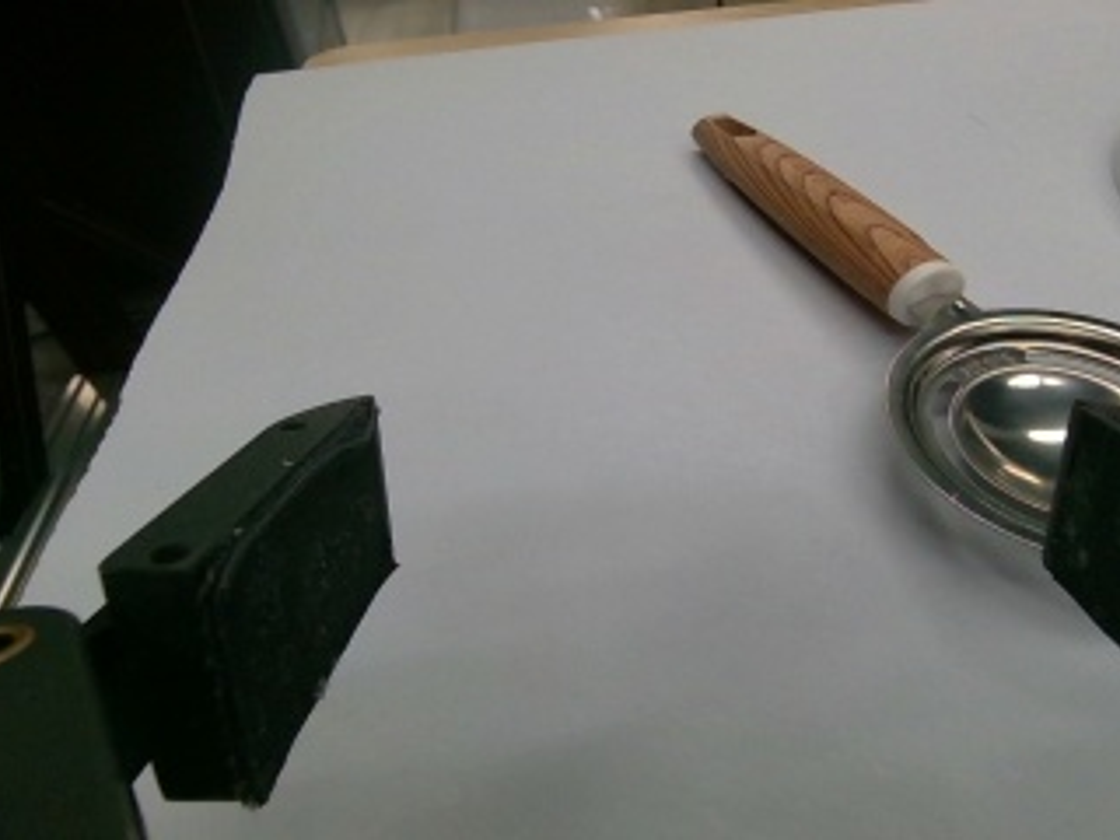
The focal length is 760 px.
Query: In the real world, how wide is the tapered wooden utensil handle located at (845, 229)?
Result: 1.9 cm.
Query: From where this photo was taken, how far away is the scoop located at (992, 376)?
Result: 16.1 cm.
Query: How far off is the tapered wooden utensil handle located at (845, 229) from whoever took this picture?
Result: 19.7 cm.
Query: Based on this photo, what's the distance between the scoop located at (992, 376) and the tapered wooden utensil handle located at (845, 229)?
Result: 5.8 cm.
